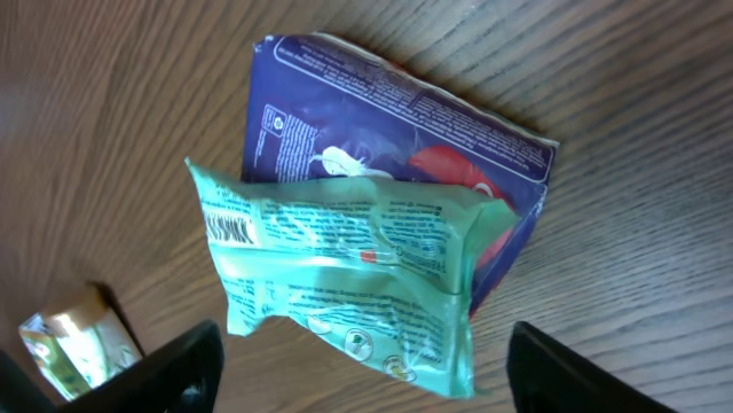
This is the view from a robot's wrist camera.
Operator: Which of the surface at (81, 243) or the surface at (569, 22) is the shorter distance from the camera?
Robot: The surface at (569, 22).
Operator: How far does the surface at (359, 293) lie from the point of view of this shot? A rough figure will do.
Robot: 0.13 m.
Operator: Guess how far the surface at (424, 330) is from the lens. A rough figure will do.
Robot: 0.12 m.
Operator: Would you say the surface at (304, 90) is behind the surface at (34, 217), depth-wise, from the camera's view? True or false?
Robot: False.
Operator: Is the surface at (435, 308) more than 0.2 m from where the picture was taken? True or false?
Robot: False.
